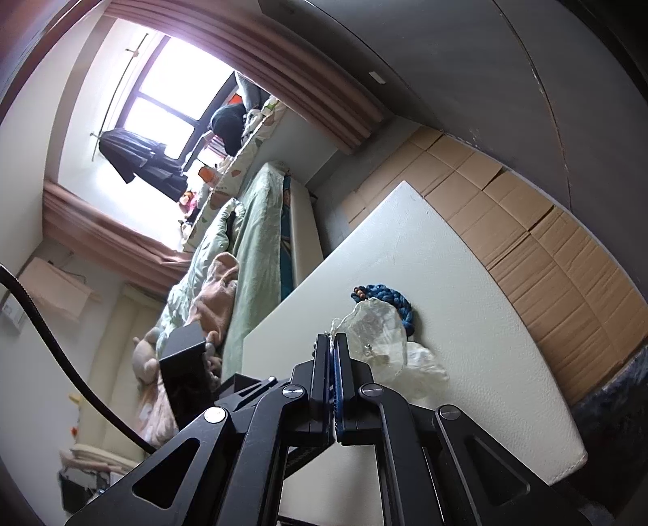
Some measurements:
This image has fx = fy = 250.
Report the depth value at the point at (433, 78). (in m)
0.546m.
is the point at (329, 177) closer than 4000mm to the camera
yes
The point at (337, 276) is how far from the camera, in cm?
Maybe 34.1cm.
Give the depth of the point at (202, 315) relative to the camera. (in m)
0.643m or so.
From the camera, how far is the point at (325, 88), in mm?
1188mm.
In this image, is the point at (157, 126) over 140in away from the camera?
no
